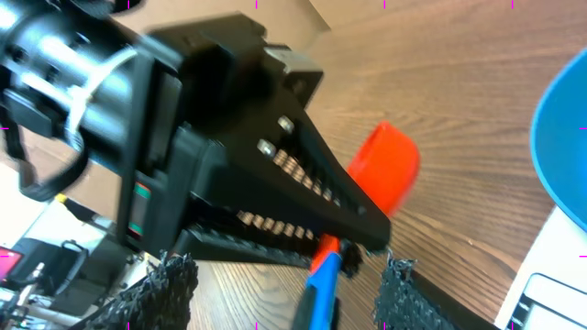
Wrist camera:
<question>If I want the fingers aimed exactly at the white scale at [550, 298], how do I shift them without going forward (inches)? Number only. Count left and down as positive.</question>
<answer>-6.3, 3.1</answer>
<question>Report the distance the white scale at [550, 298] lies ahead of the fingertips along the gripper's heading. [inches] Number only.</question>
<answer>2.4</answer>
